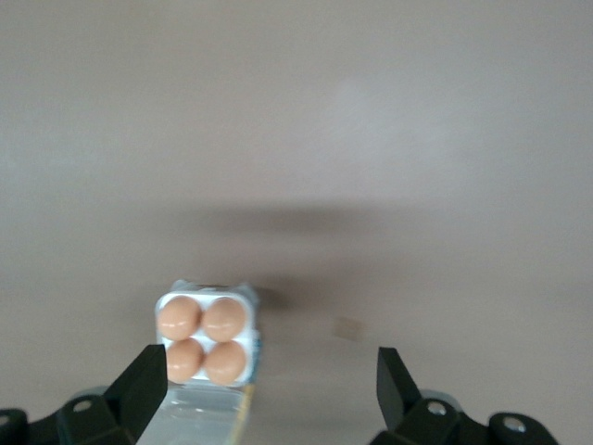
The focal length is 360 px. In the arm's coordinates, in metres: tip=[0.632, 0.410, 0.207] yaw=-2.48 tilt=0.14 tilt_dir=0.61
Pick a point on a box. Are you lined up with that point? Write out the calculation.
Box: at (205, 338)
Going straight down, the gripper lands at: (314, 258)
Error right in the picture ≈ -0.111 m
Error up in the picture ≈ -0.081 m
Picture right, in the arm's axes = (cos(yaw), sin(yaw)) = (cos(-2.48), sin(-2.48)) = (-0.789, -0.614)
Picture up, in the arm's axes = (-sin(yaw), cos(yaw)) = (0.614, -0.789)
Move = error right × picture right + error up × picture up = -0.111 × (-0.789, -0.614) + (-0.081) × (0.614, -0.789) = (0.038, 0.132) m
Goal = tip + move = (0.632, 0.410) + (0.038, 0.132) = (0.670, 0.542) m
Length of the move = √(0.038² + 0.132²) = 0.137 m
Lined up (within 0.02 m)? 0.137 ≥ 0.02, so no
